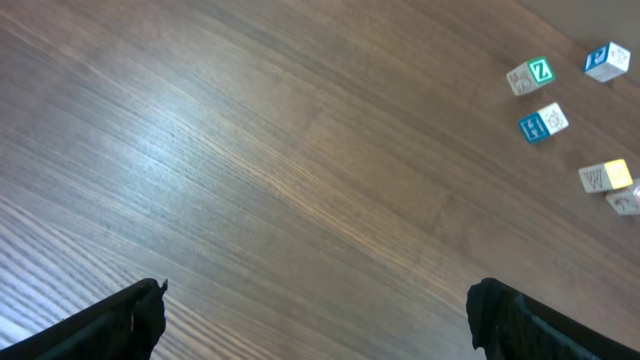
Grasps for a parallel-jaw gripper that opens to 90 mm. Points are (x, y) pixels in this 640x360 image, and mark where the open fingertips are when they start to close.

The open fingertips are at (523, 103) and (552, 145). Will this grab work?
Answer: Yes

